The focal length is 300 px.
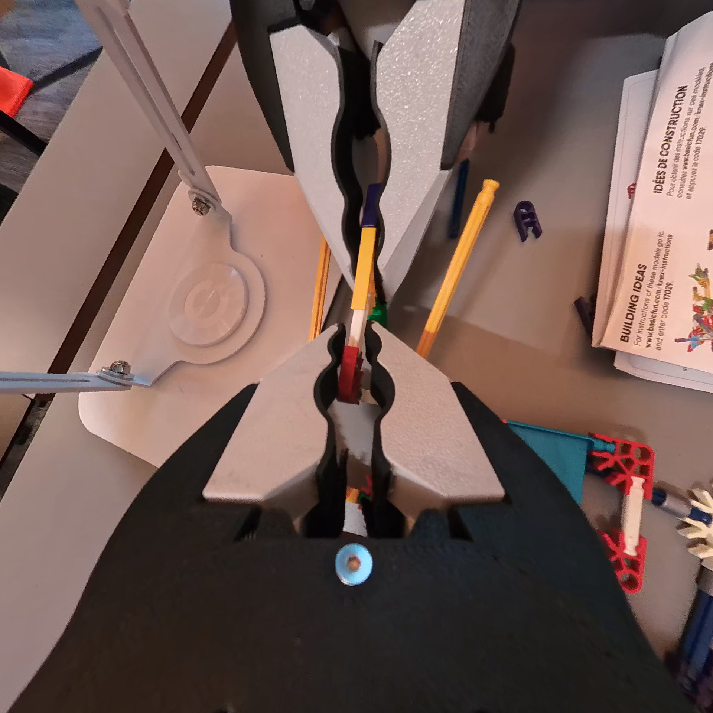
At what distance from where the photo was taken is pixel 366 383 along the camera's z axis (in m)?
0.179

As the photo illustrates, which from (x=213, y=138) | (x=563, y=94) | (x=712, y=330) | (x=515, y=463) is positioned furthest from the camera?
(x=213, y=138)

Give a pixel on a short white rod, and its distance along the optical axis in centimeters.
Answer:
(357, 326), 12.8 centimeters

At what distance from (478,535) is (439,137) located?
4.50 inches

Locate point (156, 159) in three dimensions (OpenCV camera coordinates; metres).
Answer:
(-0.181, -0.178, 0.271)

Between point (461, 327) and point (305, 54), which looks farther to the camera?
point (461, 327)

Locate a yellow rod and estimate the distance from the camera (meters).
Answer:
[364,266], 0.131 meters

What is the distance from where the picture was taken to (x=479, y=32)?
3.24 inches

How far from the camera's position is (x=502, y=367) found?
0.548 feet

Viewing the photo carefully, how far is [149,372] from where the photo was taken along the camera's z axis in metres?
0.211

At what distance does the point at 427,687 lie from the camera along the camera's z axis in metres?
0.038

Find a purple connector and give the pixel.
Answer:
(371,204)

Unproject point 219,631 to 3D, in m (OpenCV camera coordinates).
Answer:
(-0.019, 0.039, 0.042)

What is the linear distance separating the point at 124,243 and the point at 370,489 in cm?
28.2

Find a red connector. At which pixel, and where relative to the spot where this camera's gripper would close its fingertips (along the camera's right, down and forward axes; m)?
(349, 380), offset (-0.003, 0.025, -0.027)

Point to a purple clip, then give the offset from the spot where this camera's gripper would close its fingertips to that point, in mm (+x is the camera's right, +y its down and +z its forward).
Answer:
(526, 220), offset (103, -68, 30)

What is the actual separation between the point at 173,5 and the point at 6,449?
1.508 feet

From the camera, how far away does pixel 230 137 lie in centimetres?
25.5

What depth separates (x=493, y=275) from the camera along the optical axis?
17.9 centimetres

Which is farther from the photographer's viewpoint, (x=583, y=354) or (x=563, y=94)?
(x=563, y=94)

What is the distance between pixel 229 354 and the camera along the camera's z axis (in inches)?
7.83

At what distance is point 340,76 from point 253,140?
0.616ft
